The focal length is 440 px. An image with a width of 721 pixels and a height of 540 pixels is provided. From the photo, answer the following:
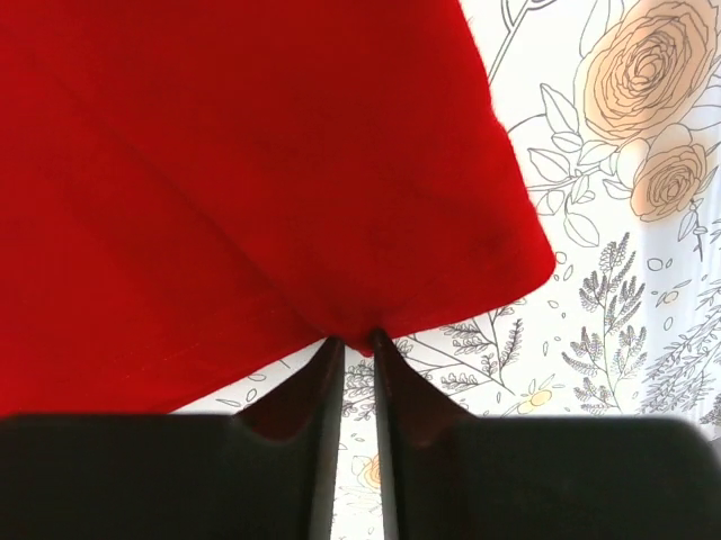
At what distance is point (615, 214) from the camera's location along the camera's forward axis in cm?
14.5

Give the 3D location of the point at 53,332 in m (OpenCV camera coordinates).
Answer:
(-0.087, 0.016, 0.124)

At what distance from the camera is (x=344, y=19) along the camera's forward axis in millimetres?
94

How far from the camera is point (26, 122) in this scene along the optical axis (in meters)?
0.09

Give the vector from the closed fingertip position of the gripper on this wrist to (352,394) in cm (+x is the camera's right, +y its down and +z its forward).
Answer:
(-0.2, 2.7, 2.3)

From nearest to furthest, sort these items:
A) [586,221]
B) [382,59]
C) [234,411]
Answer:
[234,411] → [382,59] → [586,221]

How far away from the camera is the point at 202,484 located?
0.04 metres

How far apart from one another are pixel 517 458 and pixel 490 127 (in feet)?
0.33

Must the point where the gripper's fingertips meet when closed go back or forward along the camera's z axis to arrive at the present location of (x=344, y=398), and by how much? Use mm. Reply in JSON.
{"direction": "forward", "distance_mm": 24}

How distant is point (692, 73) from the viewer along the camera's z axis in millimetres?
121

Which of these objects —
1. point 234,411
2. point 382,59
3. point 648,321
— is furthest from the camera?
point 648,321

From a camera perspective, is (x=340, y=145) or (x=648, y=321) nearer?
(x=340, y=145)

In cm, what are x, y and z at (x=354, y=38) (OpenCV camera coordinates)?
(-0.1, -5.2, 9.6)

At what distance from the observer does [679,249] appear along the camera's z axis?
0.527 ft

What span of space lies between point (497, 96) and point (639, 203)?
68 millimetres

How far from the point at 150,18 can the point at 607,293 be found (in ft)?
0.55

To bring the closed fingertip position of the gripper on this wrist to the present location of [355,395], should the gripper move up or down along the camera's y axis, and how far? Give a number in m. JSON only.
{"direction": "down", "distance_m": 0.028}

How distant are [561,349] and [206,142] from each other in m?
0.15

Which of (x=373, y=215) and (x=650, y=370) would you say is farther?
(x=650, y=370)

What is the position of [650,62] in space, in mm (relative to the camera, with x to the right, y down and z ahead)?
(77, -57, 117)

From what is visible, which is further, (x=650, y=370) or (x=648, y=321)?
(x=650, y=370)

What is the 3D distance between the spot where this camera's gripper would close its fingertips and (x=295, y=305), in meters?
0.03

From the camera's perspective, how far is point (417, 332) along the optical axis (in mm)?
153

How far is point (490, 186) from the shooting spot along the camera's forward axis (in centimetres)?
12.4

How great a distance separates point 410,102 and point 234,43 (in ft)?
0.14

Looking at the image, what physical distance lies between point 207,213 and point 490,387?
0.443 feet

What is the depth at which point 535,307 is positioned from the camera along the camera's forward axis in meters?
0.16
